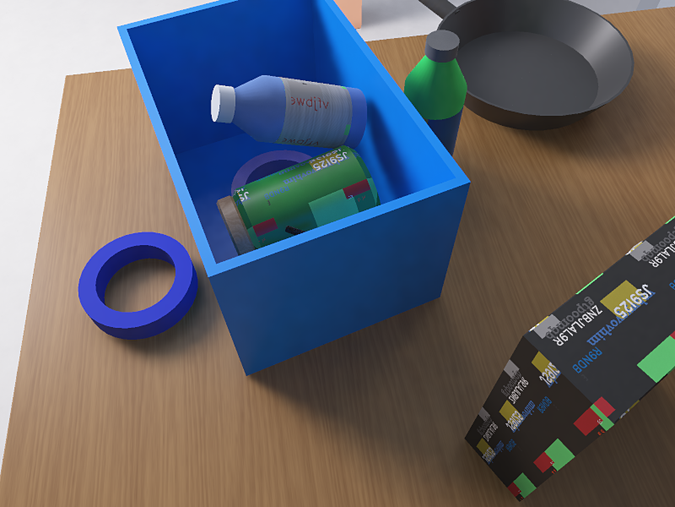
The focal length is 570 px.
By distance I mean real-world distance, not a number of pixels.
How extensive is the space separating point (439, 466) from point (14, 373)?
107.4cm

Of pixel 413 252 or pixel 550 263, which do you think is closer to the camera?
pixel 413 252

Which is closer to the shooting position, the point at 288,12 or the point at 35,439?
the point at 35,439

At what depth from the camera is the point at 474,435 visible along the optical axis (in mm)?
461

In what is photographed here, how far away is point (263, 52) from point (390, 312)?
307 millimetres

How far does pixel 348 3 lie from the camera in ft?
5.865

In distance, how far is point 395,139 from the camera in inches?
20.01

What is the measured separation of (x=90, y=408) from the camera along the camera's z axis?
50.5 cm

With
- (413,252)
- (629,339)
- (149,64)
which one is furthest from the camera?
(149,64)

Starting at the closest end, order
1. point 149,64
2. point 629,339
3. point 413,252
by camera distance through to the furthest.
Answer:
point 629,339 < point 413,252 < point 149,64

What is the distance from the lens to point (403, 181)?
52.4 cm

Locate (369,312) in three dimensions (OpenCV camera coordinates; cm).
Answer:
(3.0, 5.3, 52.3)

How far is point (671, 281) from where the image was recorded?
0.339 meters

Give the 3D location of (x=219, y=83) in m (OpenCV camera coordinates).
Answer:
(-0.127, -0.184, 0.620)

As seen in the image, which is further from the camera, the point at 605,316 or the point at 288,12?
the point at 288,12

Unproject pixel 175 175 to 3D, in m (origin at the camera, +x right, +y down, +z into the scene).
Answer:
(-0.121, -0.058, 0.429)

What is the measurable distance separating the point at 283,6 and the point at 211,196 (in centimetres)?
21.2

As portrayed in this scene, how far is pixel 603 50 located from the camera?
0.734 meters

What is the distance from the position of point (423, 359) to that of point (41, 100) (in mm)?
1611

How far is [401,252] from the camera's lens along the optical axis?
460 millimetres

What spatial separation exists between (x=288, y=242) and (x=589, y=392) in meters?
0.205

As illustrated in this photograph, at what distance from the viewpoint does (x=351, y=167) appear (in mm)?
486

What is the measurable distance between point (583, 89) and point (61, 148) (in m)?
0.645
